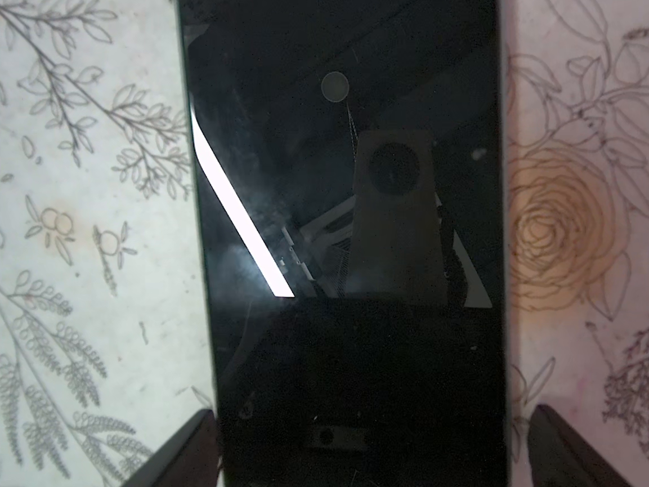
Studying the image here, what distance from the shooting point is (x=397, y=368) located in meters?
0.095

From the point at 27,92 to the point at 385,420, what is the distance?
0.120 meters

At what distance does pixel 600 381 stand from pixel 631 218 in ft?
0.129

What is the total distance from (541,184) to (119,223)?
107 mm

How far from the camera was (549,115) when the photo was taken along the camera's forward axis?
8.3cm

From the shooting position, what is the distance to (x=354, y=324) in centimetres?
9.5

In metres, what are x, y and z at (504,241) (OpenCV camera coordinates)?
(0.044, -0.001, 0.088)

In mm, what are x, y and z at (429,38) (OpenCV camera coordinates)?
(24, -44, 82)

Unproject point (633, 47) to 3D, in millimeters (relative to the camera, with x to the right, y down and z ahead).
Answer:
(73, -43, 77)

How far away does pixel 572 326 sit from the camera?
8.9cm

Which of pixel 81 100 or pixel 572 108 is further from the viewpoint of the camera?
pixel 81 100

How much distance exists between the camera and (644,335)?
0.284ft

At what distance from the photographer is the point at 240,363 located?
10.2cm

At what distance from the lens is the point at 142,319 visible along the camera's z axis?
0.109m

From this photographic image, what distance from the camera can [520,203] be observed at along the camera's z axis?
87mm

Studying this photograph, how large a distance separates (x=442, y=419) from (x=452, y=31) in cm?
8.8

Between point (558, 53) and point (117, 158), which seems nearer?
point (558, 53)

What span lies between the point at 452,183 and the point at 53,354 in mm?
113

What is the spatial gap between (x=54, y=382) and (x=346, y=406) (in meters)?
0.080

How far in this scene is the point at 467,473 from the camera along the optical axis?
9.7cm
